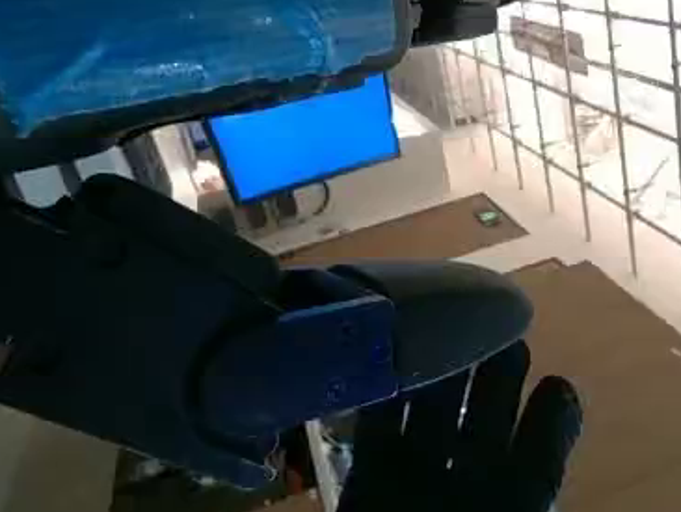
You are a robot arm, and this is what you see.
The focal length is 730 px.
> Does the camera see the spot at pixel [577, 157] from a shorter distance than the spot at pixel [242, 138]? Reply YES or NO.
NO.
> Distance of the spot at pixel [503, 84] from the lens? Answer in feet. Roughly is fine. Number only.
17
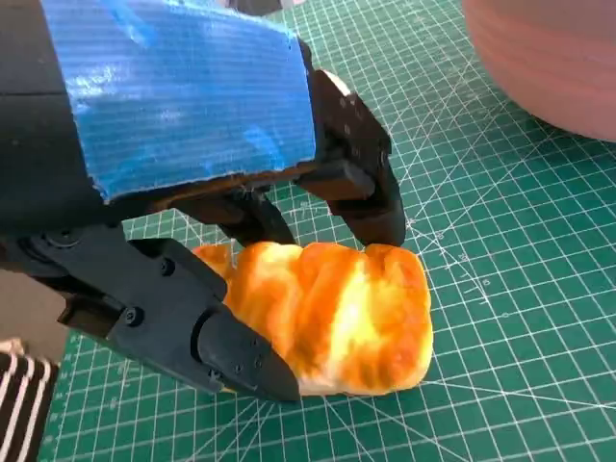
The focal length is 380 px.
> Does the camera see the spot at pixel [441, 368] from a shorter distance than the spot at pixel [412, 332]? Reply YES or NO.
NO.
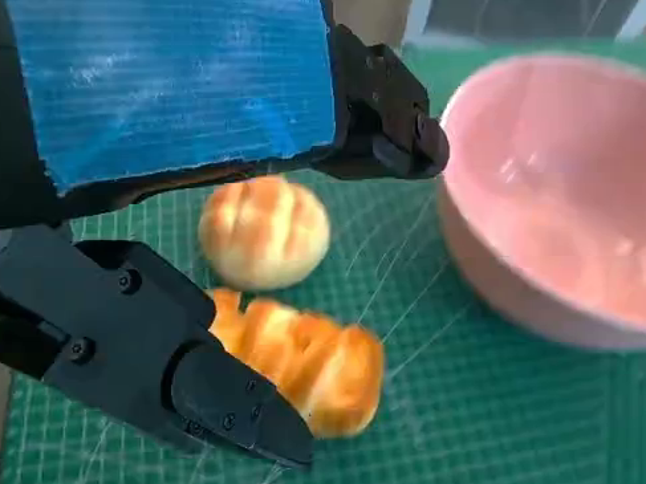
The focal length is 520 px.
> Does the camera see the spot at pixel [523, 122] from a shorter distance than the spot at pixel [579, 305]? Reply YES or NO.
NO.
